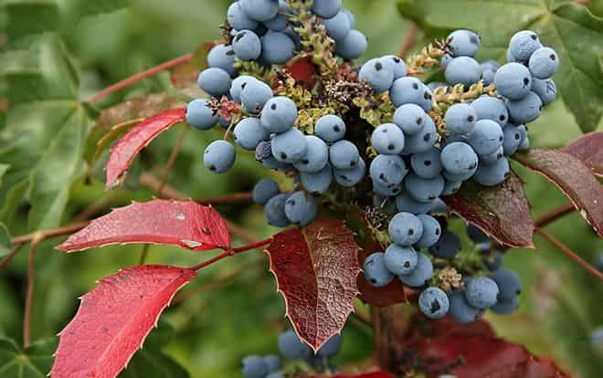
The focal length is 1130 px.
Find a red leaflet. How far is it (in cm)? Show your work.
Pixel: (155, 226)
Edges: (58, 246), (225, 223)
Size in pixels = √((225 − 58)² + (246 − 223)²) = 169 px
Actual size ≈ 4.1 cm
Depth = focal length × actual size ÷ size in pixels = 1130 × 4.1 ÷ 169 = 27.4 cm
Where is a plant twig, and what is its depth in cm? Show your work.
Pixel: (30, 291)
Edges: (25, 347), (38, 235)
Size in pixels = √((38 − 25)² + (347 − 235)²) = 113 px
Actual size ≈ 3.3 cm
Depth = focal length × actual size ÷ size in pixels = 1130 × 3.3 ÷ 113 = 33.0 cm
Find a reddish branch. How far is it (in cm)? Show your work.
Pixel: (140, 77)
Edges: (88, 99), (192, 54)
Size in pixels = √((192 − 88)² + (99 − 54)²) = 113 px
Actual size ≈ 3.5 cm
Depth = focal length × actual size ÷ size in pixels = 1130 × 3.5 ÷ 113 = 35.0 cm
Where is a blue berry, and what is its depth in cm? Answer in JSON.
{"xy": [424, 187], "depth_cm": 26.4}
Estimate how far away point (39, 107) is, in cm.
37.2
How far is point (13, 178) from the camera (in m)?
0.358
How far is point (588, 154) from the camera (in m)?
0.289
